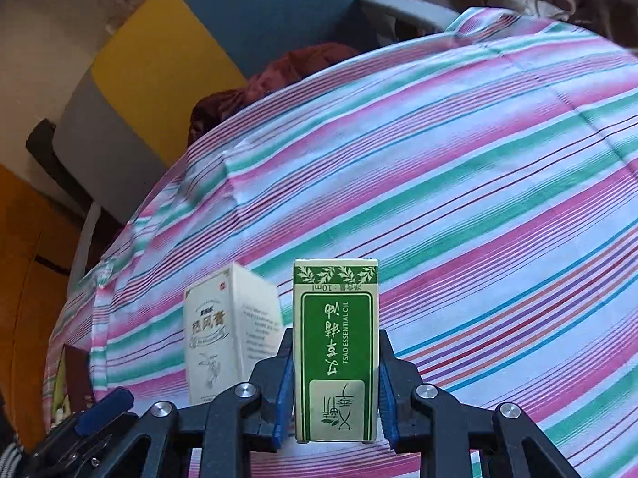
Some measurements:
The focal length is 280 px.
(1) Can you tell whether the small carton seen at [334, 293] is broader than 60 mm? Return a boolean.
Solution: False
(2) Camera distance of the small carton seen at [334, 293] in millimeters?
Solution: 101 mm
